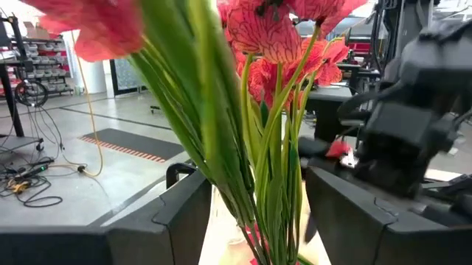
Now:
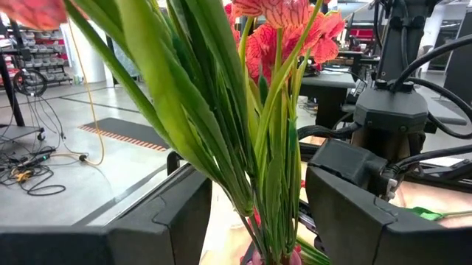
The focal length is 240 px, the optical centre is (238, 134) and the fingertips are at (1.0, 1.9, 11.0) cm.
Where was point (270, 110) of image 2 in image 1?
[270, 132]
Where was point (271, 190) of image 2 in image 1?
[272, 208]
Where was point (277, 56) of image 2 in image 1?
[277, 84]
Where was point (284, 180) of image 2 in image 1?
[285, 198]
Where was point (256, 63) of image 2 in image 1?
[259, 89]
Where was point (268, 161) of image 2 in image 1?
[269, 180]
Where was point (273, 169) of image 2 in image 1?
[274, 188]
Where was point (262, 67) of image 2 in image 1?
[264, 93]
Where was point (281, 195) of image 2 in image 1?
[282, 212]
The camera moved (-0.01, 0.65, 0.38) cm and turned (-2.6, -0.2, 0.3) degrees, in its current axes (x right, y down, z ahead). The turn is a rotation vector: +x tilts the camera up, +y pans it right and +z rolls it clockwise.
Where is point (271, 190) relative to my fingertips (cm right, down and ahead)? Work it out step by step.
Same point in image 1: (272, 208)
Lens distortion: small, but there's too little parallax to triangulate reliably
Depth ≈ 12.1 cm
Right of the camera = (x - centre x) * depth / focal length = (271 - 238) * 12.1 / 240 = 1.7 cm
Down from the camera = (y - centre y) * depth / focal length = (190 - 134) * 12.1 / 240 = 2.8 cm
Offset = (right, down, depth) - fingertips = (1.7, 2.8, 12.1) - (1.0, 1.9, 11.0) = (0.7, 0.9, 1.1) cm
Would the fingertips close on that exact spot? maybe
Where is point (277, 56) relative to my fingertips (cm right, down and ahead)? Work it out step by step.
Same point in image 1: (277, 84)
Lens distortion: small
Without the rotation = (277, 84) rotated by (2.6, 0.2, -0.3) degrees = (278, 72)
Shift in y = 72 - 56 = 16 px
Pixels from centre = 72 - 134 = -62 px
Depth = (focal length * move down - pixels from centre * move ahead) / shift = (240 * 0.65 - (-62) * 0.38) / 16 = (156 - (-23.56)) / 16 = 179.56 / 16 = 11.2 cm
Right of the camera = (x - centre x) * depth / focal length = (277 - 238) * 11.2 / 240 = 1.8 cm
Down from the camera = (y - centre y) * depth / focal length = (56 - 134) * 11.2 / 240 = -3.6 cm
Offset = (right, down, depth) - fingertips = (1.8, -3.6, 11.2) - (1.0, 1.9, 11.0) = (0.8, -5.5, 0.2) cm
Would the fingertips close on that exact spot? no
